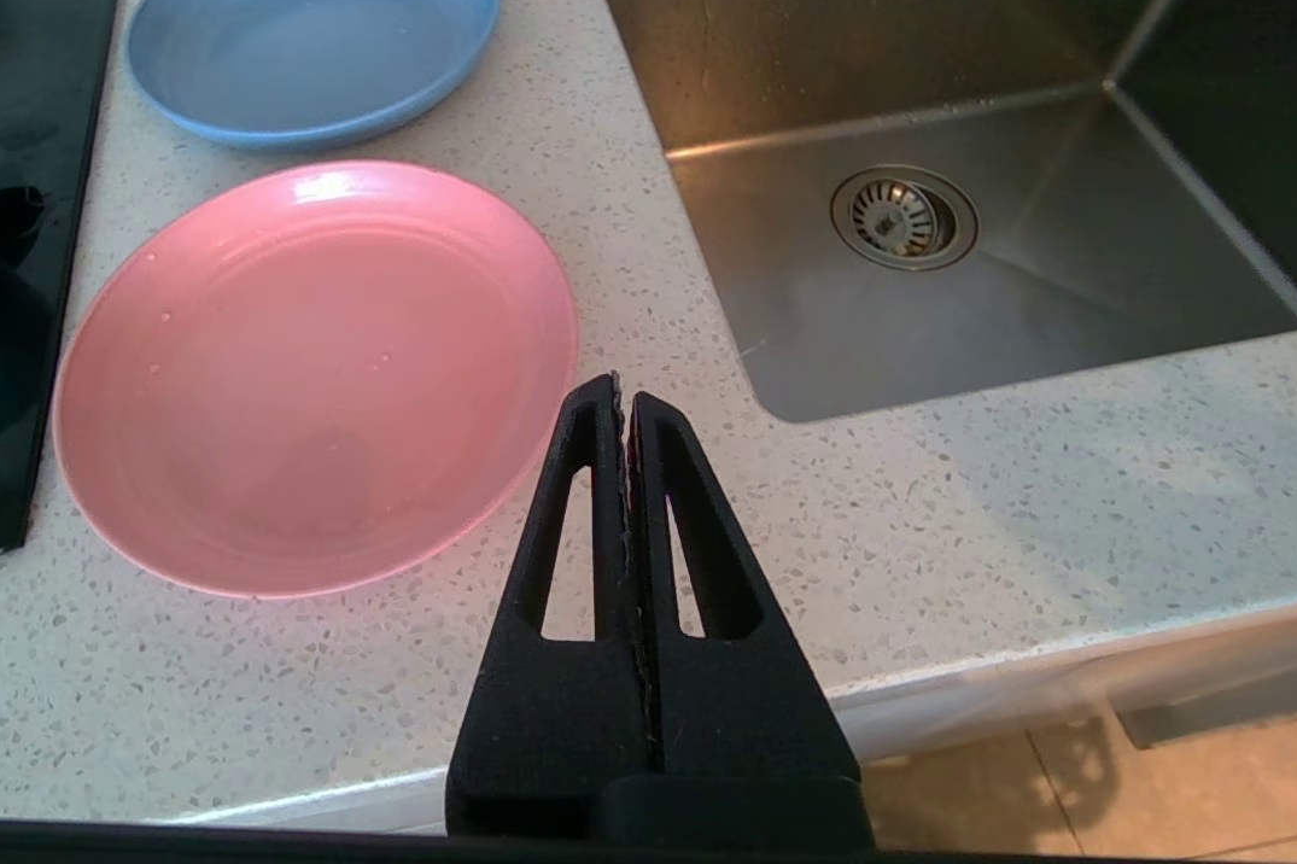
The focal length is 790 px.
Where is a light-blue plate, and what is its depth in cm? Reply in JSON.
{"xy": [310, 56], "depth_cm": 42.5}
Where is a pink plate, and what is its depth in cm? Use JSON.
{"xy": [316, 375], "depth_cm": 31.3}
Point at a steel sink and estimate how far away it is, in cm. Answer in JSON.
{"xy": [1034, 321], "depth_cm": 56.6}
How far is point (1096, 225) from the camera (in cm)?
61.4
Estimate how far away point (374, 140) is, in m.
0.384
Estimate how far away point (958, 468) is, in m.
0.287
